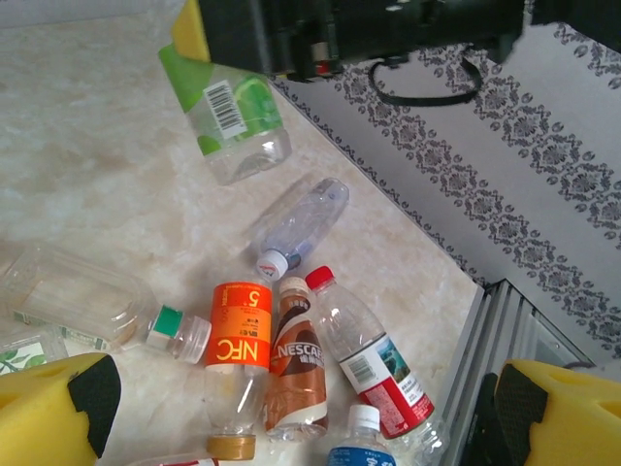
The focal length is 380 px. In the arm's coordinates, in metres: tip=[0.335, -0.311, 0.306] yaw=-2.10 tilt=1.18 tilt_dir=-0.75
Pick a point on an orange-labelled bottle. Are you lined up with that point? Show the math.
Orange-labelled bottle: pixel (239, 340)
Going straight down, the gripper lands: below the picture
Offset right in the picture ≈ 0.055 m
Offset up in the picture ≈ 0.105 m
Picture right, in the arm's axes = (cos(yaw), sin(yaw)) = (cos(-2.10), sin(-2.10)) = (-0.505, -0.863)
Picture up, in the arm's axes = (-sin(yaw), cos(yaw)) = (0.863, -0.505)
Move = offset right × picture right + offset up × picture up = 0.055 × (-0.505, -0.863) + 0.105 × (0.863, -0.505) = (0.063, -0.100) m
Target = tip + move = (0.335, -0.311) + (0.063, -0.100) = (0.398, -0.411) m
Distance to move = √(0.063² + (-0.100)²) = 0.118 m
Lined up (within 0.02 m)? 0.118 ≥ 0.02, so no
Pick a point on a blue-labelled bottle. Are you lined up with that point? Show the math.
Blue-labelled bottle: pixel (359, 442)
Going straight down, the gripper lands: below the picture
Offset right in the picture ≈ 0.184 m
Offset up in the picture ≈ 0.038 m
Picture right, in the arm's axes = (cos(yaw), sin(yaw)) = (cos(-2.10), sin(-2.10)) = (-0.505, -0.863)
Picture up, in the arm's axes = (-sin(yaw), cos(yaw)) = (0.863, -0.505)
Move = offset right × picture right + offset up × picture up = 0.184 × (-0.505, -0.863) + 0.038 × (0.863, -0.505) = (-0.060, -0.178) m
Target = tip + move = (0.335, -0.311) + (-0.060, -0.178) = (0.275, -0.489) m
Distance to move = √((-0.060)² + (-0.178)²) = 0.188 m
Lined up (within 0.02 m)? 0.188 ≥ 0.02, so no
